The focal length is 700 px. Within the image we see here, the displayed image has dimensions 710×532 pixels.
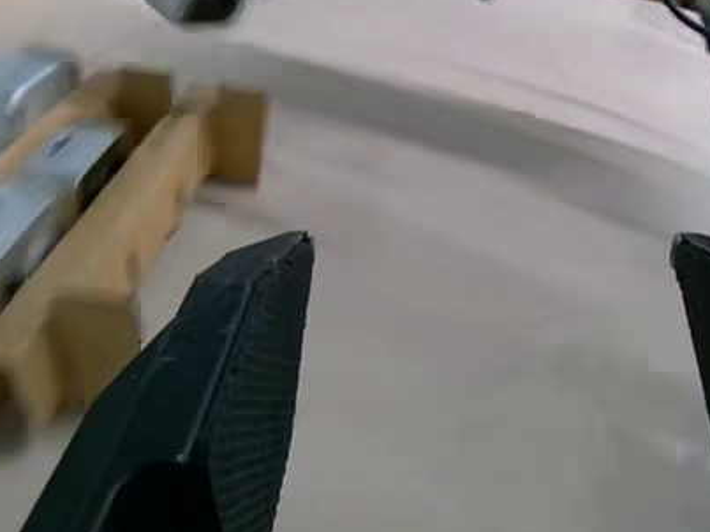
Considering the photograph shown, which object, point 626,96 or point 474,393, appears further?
point 626,96

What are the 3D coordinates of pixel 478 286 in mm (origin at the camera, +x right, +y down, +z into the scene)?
(53, 9, 296)

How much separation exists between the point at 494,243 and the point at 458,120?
0.118 metres

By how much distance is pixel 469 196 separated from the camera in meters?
0.348

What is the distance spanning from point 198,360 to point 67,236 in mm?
188

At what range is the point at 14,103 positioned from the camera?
28.0cm

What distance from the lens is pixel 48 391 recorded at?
21.8 centimetres

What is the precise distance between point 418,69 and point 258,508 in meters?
0.414

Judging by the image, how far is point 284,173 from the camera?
13.56 inches

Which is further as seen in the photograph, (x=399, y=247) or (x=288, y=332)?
(x=399, y=247)

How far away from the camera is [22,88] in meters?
0.287

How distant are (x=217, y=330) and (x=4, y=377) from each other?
17.5cm

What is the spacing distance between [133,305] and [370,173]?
0.572ft

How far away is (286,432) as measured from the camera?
0.290 feet

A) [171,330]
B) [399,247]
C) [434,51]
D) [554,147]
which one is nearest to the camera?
[171,330]

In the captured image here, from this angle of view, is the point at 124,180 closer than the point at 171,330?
No

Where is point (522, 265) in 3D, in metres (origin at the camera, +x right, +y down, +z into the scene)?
(0.075, 0.000, 0.309)

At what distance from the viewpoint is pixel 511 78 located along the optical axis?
463 mm

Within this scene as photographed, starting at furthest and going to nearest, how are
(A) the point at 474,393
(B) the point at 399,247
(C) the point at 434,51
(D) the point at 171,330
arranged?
(C) the point at 434,51, (B) the point at 399,247, (A) the point at 474,393, (D) the point at 171,330

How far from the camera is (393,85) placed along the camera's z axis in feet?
1.420

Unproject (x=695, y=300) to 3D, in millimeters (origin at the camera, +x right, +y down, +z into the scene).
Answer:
(49, 5, 97)

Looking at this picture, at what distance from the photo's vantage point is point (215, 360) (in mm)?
69

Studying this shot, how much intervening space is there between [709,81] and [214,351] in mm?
550
